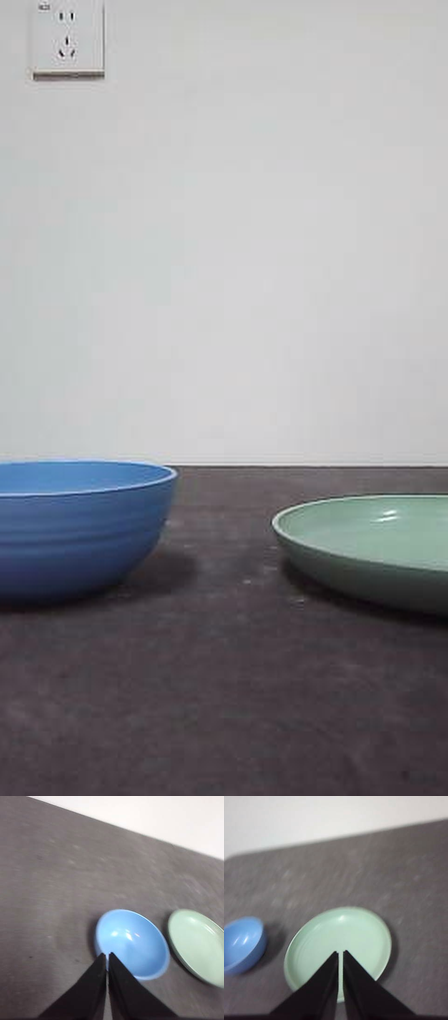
**Question:** Estimate the distance between the fingertips and the blue bowl @ (134, 941).
**Answer:** Approx. 11.6 inches.

